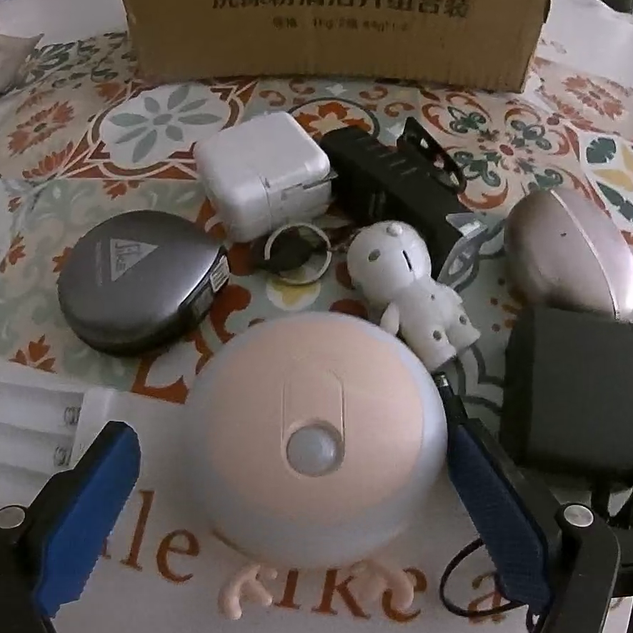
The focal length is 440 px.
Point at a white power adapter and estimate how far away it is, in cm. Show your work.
Position in the image: (264, 178)
Opposite edges: (209, 199), (324, 152)
Size in the image = √((324 − 209)² + (199 − 152)²) = 124 px
Real size ≈ 4.5 cm
Distance = focal length × real size / size in the image = 440 × 4.5 / 124 = 16.0 cm
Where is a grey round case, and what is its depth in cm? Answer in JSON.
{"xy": [143, 280], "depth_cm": 13.1}
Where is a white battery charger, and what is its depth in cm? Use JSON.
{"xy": [14, 436], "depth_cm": 12.7}
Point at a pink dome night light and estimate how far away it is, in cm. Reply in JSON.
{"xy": [314, 429], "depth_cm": 9.8}
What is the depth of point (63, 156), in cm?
21.3
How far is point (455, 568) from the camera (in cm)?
10.5
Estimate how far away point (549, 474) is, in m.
0.10
